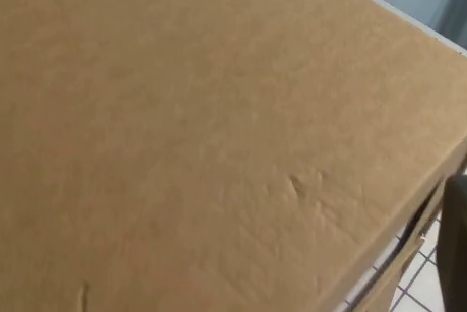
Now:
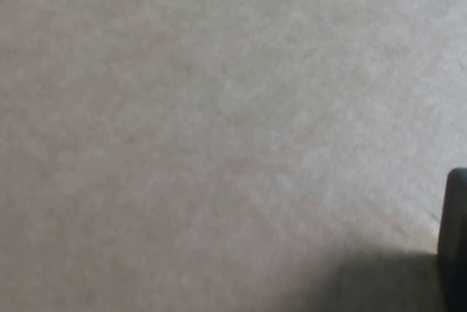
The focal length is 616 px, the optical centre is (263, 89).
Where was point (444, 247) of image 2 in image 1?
on the gripper
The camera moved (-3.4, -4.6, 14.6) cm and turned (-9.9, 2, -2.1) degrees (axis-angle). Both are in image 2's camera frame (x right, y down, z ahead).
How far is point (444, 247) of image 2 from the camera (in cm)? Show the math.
In image 1: it moves with the camera, so can't triangulate
Depth by eye ≈ 11.6 cm
